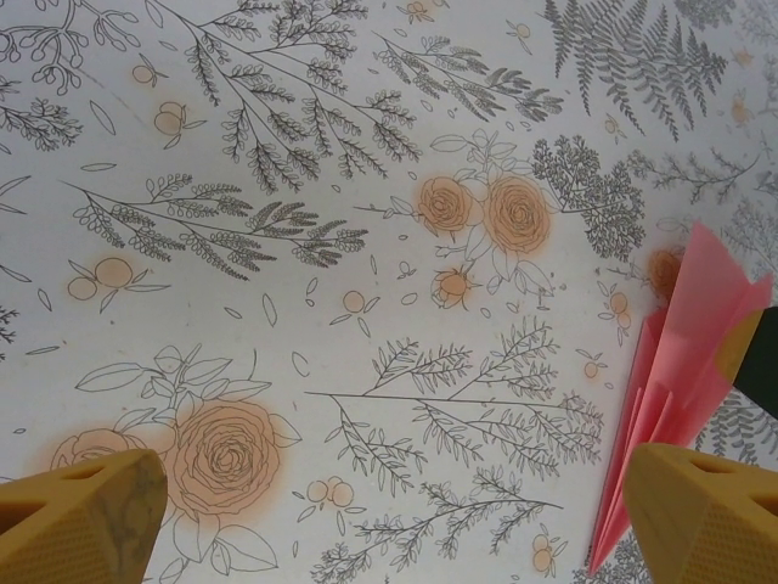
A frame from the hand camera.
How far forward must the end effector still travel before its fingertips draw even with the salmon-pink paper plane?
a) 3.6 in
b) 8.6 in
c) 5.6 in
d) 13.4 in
c) 5.6 in
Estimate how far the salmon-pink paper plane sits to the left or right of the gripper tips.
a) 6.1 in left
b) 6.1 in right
b) 6.1 in right
